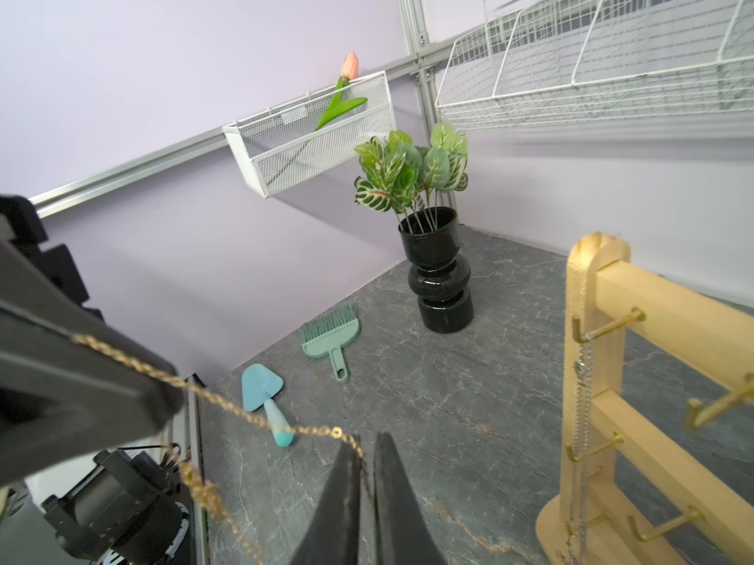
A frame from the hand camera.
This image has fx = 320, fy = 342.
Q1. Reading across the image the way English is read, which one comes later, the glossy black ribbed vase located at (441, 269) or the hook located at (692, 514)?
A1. The hook

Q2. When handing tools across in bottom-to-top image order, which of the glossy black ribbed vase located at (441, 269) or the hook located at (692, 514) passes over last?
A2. The glossy black ribbed vase

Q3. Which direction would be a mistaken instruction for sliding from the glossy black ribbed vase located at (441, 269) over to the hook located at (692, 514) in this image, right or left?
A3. Left

